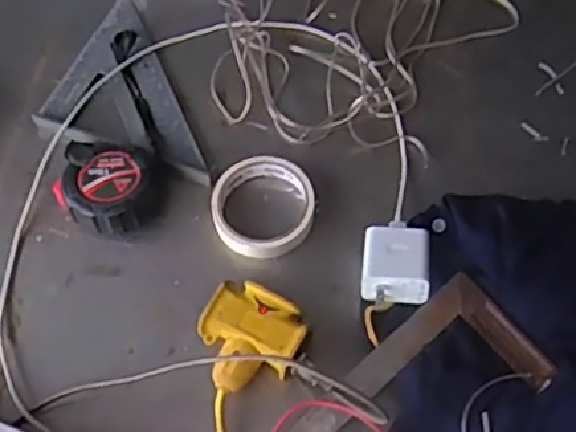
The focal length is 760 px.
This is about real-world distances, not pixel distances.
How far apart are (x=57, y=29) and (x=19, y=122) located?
0.400 ft

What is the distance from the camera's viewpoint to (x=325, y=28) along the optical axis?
780 mm

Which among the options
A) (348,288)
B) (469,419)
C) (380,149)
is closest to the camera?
(469,419)

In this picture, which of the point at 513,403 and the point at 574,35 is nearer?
the point at 513,403

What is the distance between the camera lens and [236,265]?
69.9cm

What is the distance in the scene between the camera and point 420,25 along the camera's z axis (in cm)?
79.4

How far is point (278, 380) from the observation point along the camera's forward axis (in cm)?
61.5

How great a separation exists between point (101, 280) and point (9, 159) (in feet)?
0.480

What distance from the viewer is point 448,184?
0.710m

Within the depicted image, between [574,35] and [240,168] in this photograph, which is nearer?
[240,168]

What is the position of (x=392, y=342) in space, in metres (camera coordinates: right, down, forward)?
(0.085, 0.102, 0.614)

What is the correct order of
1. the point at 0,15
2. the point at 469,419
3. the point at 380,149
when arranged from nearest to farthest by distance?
the point at 469,419, the point at 380,149, the point at 0,15

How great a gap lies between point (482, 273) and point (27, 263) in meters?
0.394

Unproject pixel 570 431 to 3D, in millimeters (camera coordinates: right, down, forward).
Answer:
(217, 165, 572)

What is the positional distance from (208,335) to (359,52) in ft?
1.087

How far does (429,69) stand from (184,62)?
0.251m

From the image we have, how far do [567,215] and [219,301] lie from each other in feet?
0.993

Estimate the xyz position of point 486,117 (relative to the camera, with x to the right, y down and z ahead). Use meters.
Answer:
(0.202, -0.100, 0.754)

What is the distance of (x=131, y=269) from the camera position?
696mm

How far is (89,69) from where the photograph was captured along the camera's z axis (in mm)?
778

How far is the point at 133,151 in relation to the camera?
2.349ft

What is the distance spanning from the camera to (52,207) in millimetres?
706

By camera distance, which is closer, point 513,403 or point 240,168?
point 513,403
